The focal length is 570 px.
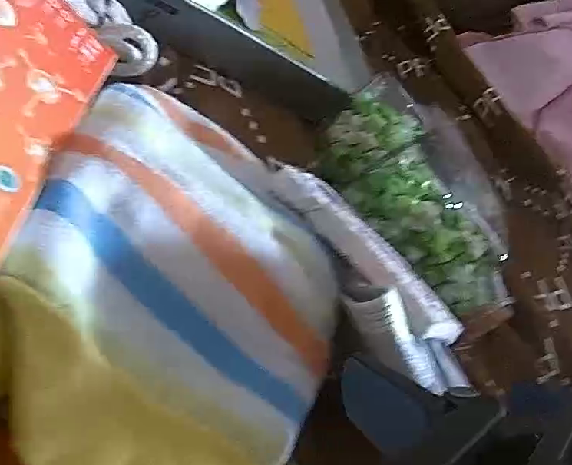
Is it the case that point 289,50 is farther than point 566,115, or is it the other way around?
point 566,115

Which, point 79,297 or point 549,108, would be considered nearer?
point 79,297

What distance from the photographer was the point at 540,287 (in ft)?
1.334

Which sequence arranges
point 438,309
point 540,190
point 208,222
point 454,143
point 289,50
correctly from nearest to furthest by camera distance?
1. point 208,222
2. point 438,309
3. point 454,143
4. point 289,50
5. point 540,190

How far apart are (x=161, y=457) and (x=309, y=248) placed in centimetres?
9.6

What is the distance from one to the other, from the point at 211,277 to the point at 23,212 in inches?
2.48

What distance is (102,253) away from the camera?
14.9 centimetres

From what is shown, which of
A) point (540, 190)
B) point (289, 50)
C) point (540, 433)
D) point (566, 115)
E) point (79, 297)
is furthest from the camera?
point (566, 115)

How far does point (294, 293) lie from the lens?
0.198 metres

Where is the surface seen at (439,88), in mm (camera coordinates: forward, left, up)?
(522, -149, 133)

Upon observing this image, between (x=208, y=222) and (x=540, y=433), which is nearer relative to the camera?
(x=540, y=433)

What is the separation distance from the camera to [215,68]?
319 mm

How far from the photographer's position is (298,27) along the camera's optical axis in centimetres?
45.0

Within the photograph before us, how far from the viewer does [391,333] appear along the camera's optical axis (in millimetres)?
194

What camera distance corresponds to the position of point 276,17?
1.431 feet

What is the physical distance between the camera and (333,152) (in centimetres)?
35.7

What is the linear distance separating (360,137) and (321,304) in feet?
0.550

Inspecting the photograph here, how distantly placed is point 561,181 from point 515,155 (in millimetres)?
49

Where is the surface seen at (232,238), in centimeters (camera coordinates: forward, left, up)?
(18.4, 1.7, -0.2)

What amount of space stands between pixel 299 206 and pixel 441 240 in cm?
13.0

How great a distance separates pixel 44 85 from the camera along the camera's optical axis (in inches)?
6.18

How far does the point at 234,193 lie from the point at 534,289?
0.968ft

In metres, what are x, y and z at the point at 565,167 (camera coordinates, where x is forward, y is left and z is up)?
(0.517, -0.279, 0.061)
